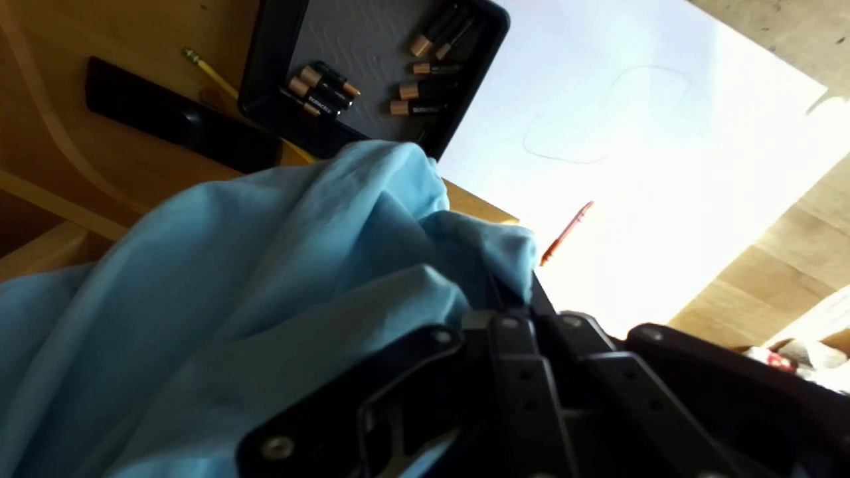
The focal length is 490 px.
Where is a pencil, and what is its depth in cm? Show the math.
Pixel: (582, 211)
Opposite edges: (540, 264), (590, 201)
Span in pixels = sqrt((590 - 540)**2 + (264 - 201)**2) = 80 px
Real span ~ 7.9 cm
Depth = focal length * real span / span in pixels = 490 * 7.9 / 80 = 48.4 cm
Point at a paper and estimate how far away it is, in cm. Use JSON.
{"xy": [635, 113], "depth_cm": 39.8}
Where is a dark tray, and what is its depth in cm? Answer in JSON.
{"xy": [352, 34], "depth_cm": 40.5}
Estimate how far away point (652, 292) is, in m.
0.48
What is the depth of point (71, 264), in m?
0.35
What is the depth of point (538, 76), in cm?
39.8
